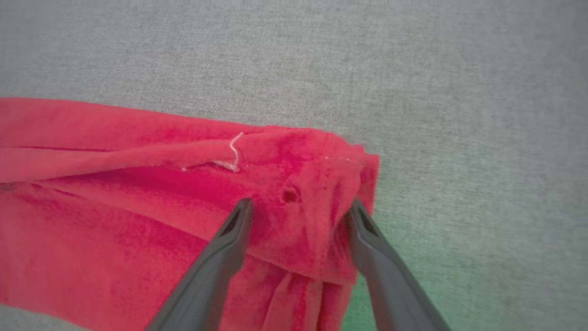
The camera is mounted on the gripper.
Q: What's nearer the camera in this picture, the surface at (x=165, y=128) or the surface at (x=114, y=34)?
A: Closer: the surface at (x=165, y=128)
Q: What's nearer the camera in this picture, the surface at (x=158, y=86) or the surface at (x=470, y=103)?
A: Closer: the surface at (x=470, y=103)
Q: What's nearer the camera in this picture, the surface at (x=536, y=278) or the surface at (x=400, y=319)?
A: Closer: the surface at (x=400, y=319)
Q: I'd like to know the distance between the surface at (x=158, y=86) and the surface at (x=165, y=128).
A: That's roughly 3.8 cm.
